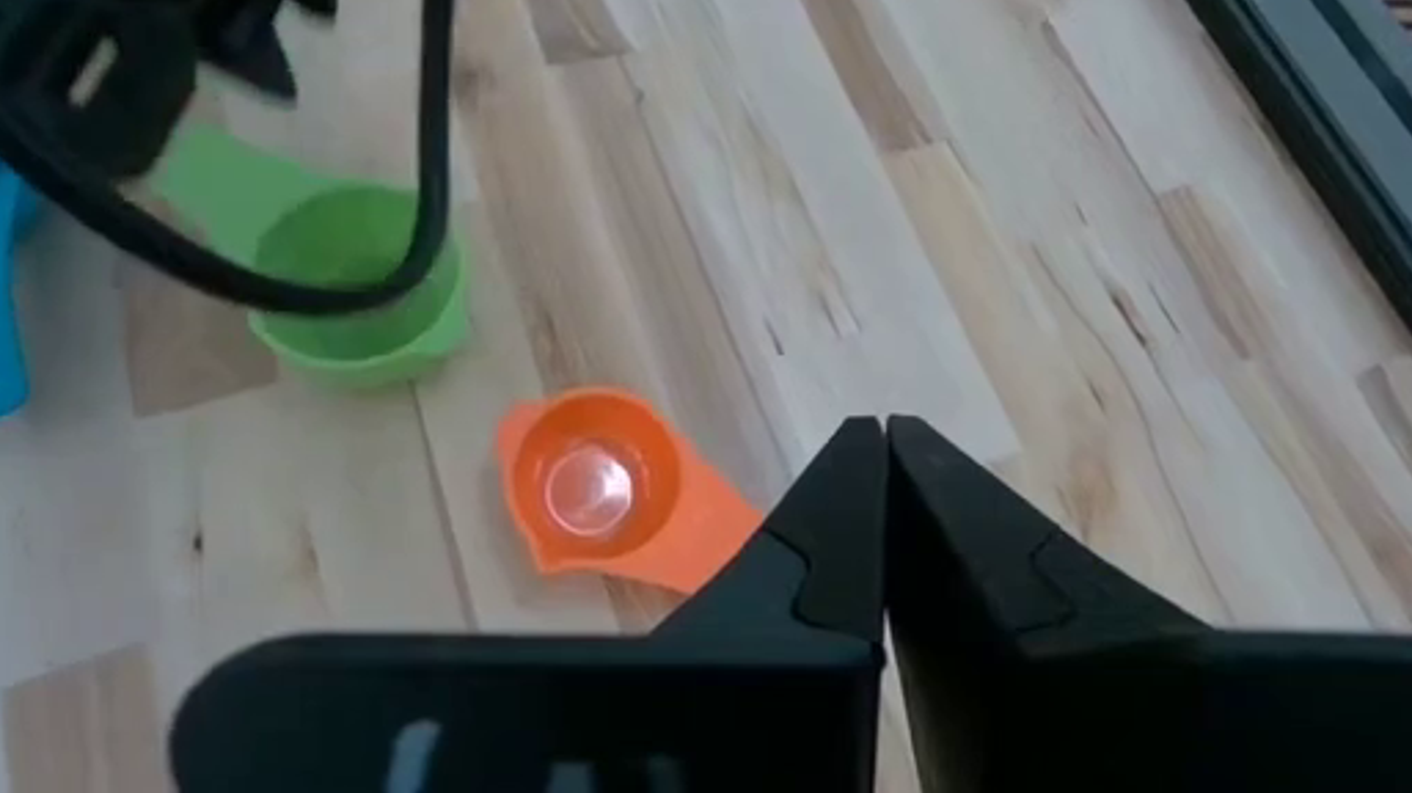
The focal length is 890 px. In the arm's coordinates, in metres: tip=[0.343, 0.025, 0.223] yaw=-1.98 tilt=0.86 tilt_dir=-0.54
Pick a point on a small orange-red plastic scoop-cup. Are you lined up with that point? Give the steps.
Small orange-red plastic scoop-cup: at (628, 510)
Where the gripper would land if it went straight down: (726, 667)
Gap right in the picture ≈ -0.038 m
Gap up in the picture ≈ 0.050 m
Picture right, in the arm's axes = (cos(yaw), sin(yaw)) = (cos(-1.98), sin(-1.98)) = (-0.398, -0.917)
Picture up, in the arm's axes = (-sin(yaw), cos(yaw)) = (0.917, -0.398)
Move = gap right × picture right + gap up × picture up = -0.038 × (-0.398, -0.917) + 0.050 × (0.917, -0.398) = (0.061, 0.015) m
Target = tip + move = (0.343, 0.025) + (0.061, 0.015) = (0.404, 0.040) m
Length of the move = √(0.061² + 0.015²) = 0.063 m
Lined up (within 0.02 m)? 0.063 ≥ 0.02, so no
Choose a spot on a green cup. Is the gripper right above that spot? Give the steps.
Green cup: at (309, 227)
Where the gripper would land if it went straight down: (726, 667)
Gap right in the picture ≈ -0.167 m
Gap up in the picture ≈ 0.147 m
Picture right, in the arm's axes = (cos(yaw), sin(yaw)) = (cos(-1.98), sin(-1.98)) = (-0.398, -0.917)
Picture up, in the arm's axes = (-sin(yaw), cos(yaw)) = (0.917, -0.398)
Move = gap right × picture right + gap up × picture up = -0.167 × (-0.398, -0.917) + 0.147 × (0.917, -0.398) = (0.201, 0.095) m
Target = tip + move = (0.343, 0.025) + (0.201, 0.095) = (0.544, 0.120) m
Length of the move = √(0.201² + 0.095²) = 0.222 m
Lined up (within 0.02 m)? 0.222 ≥ 0.02, so no
